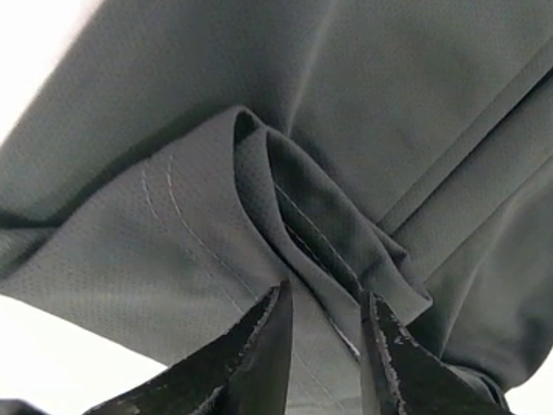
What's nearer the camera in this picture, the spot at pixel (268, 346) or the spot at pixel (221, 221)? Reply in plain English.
Between the spot at pixel (268, 346) and the spot at pixel (221, 221), the one that comes first in depth is the spot at pixel (268, 346).
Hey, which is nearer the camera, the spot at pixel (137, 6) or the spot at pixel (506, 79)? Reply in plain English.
Of the spot at pixel (137, 6) and the spot at pixel (506, 79), nearest the camera position is the spot at pixel (137, 6).
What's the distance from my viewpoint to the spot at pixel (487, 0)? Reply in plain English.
The spot at pixel (487, 0) is at a depth of 15.2 cm.
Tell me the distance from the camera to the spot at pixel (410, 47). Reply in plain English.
The depth of the spot at pixel (410, 47) is 15.4 cm.
